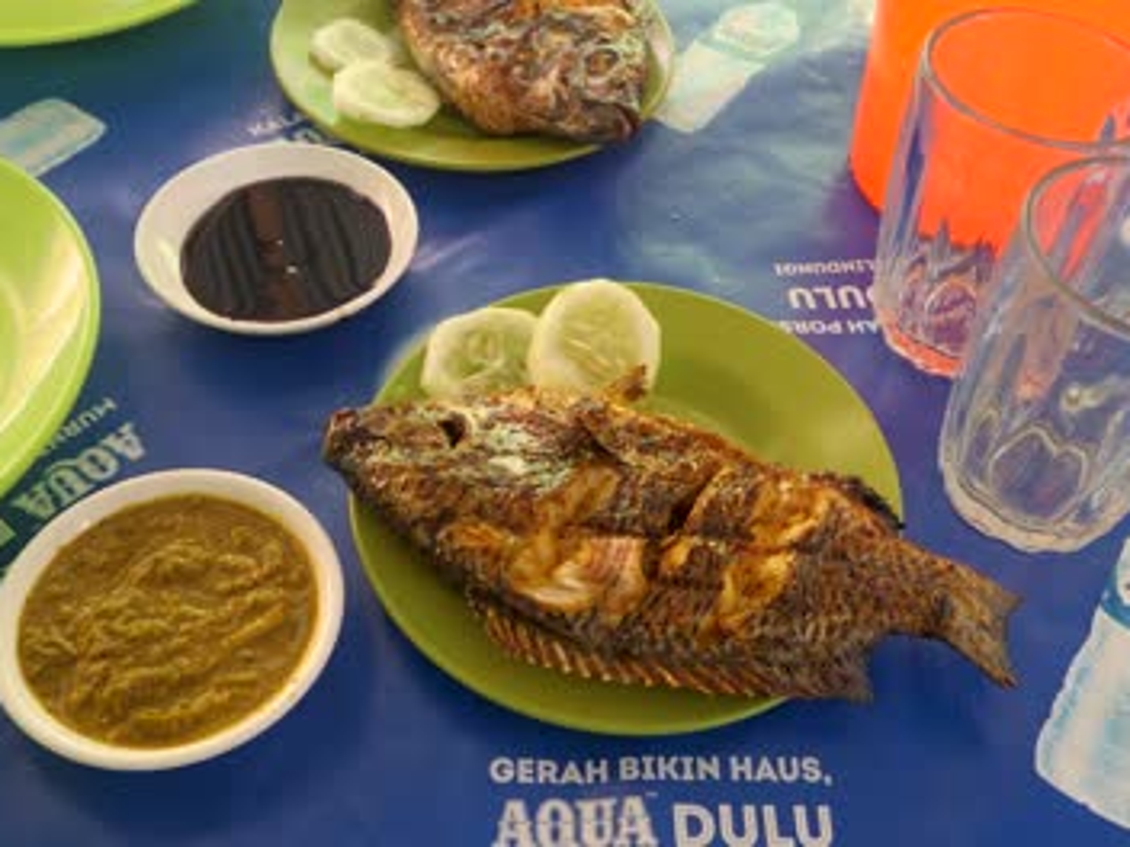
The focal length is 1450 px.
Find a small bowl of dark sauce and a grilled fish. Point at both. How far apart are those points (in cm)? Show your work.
Small bowl of dark sauce: at (277, 239), depth ≈ 54.3 cm
Grilled fish: at (659, 543), depth ≈ 44.8 cm
Offset across the image ≈ 17.6 cm
Depth offset = 54.3 - 44.8 = 9.5 cm
Distance = √(offset across the image² + depth offset²) = √(17.6² + 9.5²) = 20.0 cm
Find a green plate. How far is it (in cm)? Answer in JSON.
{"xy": [698, 393], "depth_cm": 51.6}
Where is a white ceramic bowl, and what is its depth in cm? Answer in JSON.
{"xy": [91, 518], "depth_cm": 44.5}
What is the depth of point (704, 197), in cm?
59.9
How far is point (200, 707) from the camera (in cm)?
41.3
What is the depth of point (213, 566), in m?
0.440
